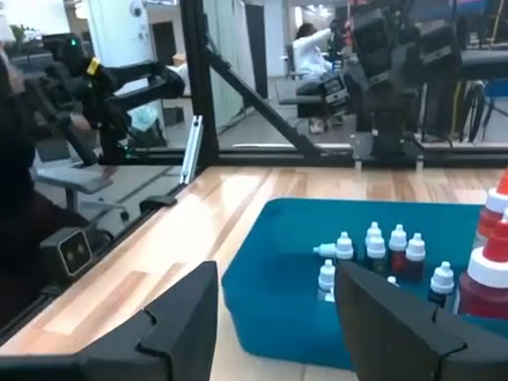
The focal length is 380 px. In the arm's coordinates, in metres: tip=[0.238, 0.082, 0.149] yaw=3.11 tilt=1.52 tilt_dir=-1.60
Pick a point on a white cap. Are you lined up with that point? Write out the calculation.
White cap: pixel (441, 281)
Going straight down, the gripper lands: below the image
Offset right in the image ≈ 0.158 m
Offset up in the image ≈ 0.178 m
Image right, in the arm's axes = (cos(yaw), sin(yaw)) = (cos(3.11), sin(3.11)) = (-1.000, 0.032)
Image up, in the arm's axes = (-sin(yaw), cos(yaw)) = (-0.032, -1.000)
Move = offset right * image right + offset up * image up = 0.158 * (-1.000, 0.032) + 0.178 * (-0.032, -1.000) = (-0.164, -0.173) m
New position = tip + move = (0.238, 0.082) + (-0.164, -0.173) = (0.074, -0.091) m
Distance to move = sqrt((-0.164)^2 + (-0.173)^2) = 0.238 m
Lined up (within 0.02 m)? 0.238 >= 0.02, so no
